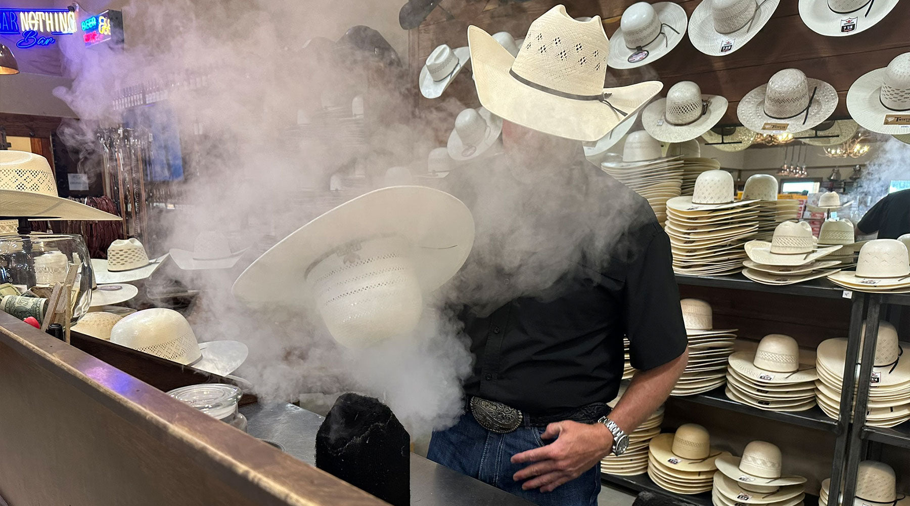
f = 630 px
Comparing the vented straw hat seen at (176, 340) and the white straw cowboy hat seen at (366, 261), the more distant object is the vented straw hat.
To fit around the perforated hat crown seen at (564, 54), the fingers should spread 18.1 cm.
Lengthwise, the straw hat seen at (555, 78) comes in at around 38.1 cm.
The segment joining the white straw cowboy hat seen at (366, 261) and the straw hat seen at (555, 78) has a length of 68.4 cm.
